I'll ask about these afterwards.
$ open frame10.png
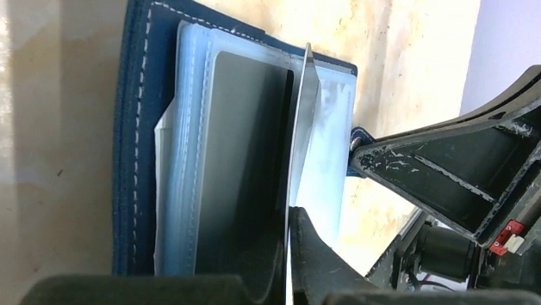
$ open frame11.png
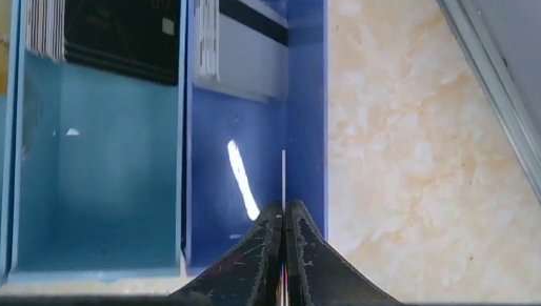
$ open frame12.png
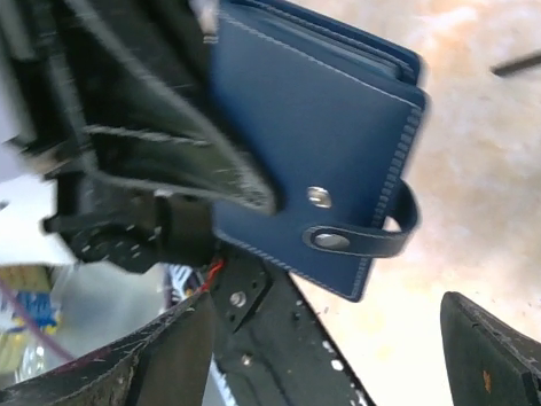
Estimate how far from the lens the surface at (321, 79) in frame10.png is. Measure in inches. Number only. 6.4
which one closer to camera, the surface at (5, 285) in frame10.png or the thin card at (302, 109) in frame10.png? surface at (5, 285) in frame10.png
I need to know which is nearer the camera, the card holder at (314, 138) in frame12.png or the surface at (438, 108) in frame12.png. card holder at (314, 138) in frame12.png
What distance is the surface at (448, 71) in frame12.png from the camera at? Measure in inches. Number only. 13.0
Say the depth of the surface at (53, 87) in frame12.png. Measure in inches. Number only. 7.8
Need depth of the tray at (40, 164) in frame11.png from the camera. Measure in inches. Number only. 9.5
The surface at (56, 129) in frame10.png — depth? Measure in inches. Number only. 3.2
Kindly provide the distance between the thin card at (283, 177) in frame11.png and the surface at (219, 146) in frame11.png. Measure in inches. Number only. 1.9
